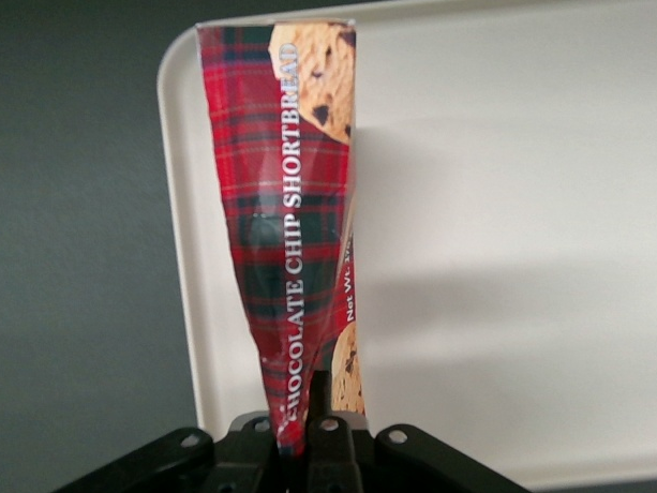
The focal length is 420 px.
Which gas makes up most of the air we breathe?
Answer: Nitrogen
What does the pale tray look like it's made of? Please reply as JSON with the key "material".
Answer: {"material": "plastic"}
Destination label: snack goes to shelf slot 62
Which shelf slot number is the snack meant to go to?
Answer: Slot 62
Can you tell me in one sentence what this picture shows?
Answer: A black gripper is holding a red tartan package of chocolate chip shortbread over a white tray on a dark grey surface.
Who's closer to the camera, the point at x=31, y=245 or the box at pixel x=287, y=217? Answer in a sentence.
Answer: Depth-wise, of the point at x=31, y=245 and the box at pixel x=287, y=217, the nearer is the box at pixel x=287, y=217.
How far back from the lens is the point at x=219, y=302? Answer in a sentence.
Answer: From the look of it, the point at x=219, y=302 is 24.6 centimeters from the camera.
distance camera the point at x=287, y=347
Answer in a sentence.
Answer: Seen from the camera, the point at x=287, y=347 lies at a depth of 10.0 centimeters.
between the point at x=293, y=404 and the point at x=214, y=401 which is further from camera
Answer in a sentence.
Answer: Of the two, the point at x=293, y=404 and the point at x=214, y=401, the farther is the point at x=214, y=401.
